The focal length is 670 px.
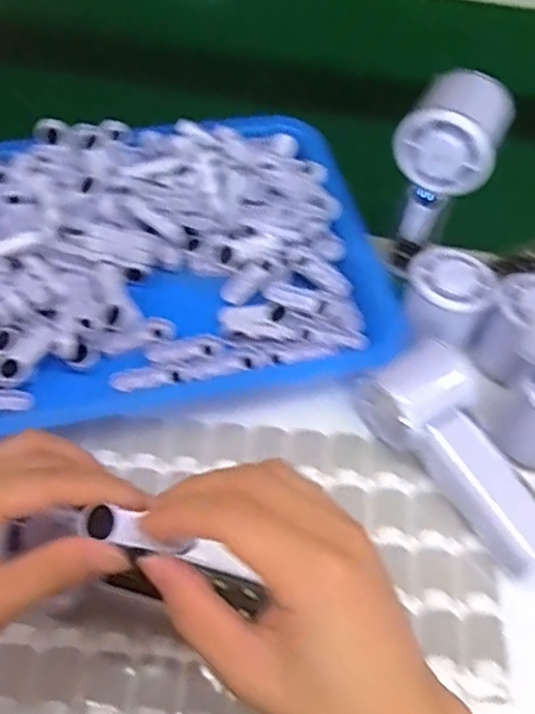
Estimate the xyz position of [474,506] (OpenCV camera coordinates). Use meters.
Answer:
(0.127, 0.092, 0.416)

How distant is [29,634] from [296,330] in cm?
26.0

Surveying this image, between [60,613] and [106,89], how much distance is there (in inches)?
38.59

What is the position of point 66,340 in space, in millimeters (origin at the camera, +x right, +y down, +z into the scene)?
(-133, -11, 445)

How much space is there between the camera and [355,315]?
49.9 centimetres

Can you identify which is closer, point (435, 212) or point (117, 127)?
point (435, 212)

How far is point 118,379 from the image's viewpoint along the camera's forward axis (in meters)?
0.45

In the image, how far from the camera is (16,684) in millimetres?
357

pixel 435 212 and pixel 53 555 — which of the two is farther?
pixel 435 212

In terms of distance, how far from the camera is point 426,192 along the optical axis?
18.24 inches

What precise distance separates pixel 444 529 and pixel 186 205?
0.30 metres

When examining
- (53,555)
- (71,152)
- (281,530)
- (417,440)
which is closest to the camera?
(281,530)

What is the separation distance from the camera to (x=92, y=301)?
1.551 feet

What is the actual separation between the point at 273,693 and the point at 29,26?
0.98m

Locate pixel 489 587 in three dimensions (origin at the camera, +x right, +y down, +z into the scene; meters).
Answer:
(0.135, 0.140, 0.409)

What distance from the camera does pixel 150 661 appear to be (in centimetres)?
37.3

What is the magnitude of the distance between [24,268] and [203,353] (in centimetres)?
14.0

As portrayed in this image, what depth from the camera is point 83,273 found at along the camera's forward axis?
0.48 metres

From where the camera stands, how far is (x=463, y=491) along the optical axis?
0.42 m

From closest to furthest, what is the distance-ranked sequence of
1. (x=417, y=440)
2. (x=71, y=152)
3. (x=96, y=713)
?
(x=96, y=713) → (x=417, y=440) → (x=71, y=152)

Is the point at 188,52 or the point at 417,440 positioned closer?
the point at 417,440

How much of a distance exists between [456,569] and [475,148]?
258mm

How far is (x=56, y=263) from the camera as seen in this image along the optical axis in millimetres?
475
